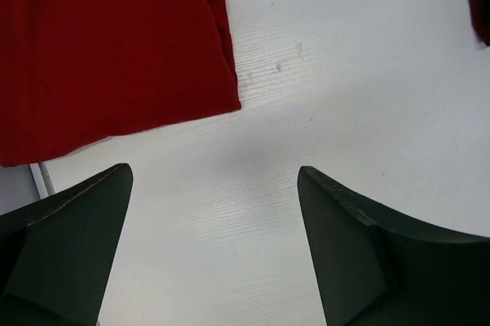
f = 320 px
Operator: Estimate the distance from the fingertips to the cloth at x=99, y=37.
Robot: 22.1 centimeters
